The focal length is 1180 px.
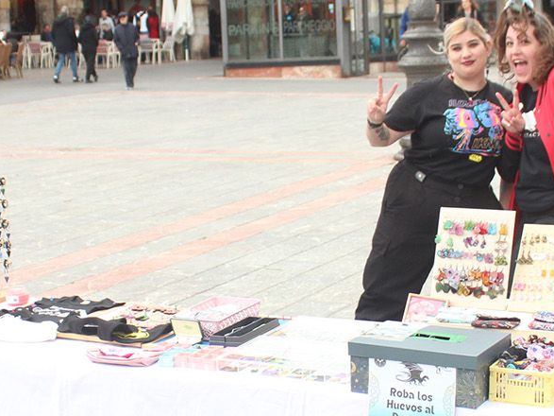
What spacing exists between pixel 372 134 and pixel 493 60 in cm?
61

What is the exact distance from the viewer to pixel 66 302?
12.0 feet

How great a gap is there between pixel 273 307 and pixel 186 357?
3086 mm

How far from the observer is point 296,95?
19.0 m

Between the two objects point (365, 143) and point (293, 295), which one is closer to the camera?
point (293, 295)

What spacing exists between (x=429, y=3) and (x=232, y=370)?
8525 mm

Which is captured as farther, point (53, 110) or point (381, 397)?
point (53, 110)

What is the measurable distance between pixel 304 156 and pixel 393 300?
7.84 meters

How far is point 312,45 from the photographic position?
2336 centimetres

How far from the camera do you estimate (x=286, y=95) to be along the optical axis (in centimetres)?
1902

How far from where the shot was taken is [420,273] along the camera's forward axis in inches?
164

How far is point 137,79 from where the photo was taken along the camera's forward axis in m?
24.7

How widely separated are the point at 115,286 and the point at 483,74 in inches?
132

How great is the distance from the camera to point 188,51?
3326 cm

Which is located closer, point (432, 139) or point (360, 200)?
point (432, 139)

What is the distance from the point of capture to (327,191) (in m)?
9.80

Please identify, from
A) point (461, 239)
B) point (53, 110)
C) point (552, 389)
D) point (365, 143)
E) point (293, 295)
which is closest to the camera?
point (552, 389)

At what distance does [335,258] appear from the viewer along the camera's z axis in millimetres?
7298

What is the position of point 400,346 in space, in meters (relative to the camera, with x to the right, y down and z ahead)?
(0.28, 0.32, 2.70)

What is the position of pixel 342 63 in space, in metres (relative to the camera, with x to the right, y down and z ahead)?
(1.25, -2.76, 22.80)

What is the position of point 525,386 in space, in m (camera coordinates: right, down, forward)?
(0.56, 0.40, 2.65)

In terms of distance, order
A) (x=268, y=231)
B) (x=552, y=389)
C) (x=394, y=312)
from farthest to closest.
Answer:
(x=268, y=231), (x=394, y=312), (x=552, y=389)

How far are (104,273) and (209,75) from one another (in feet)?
60.4
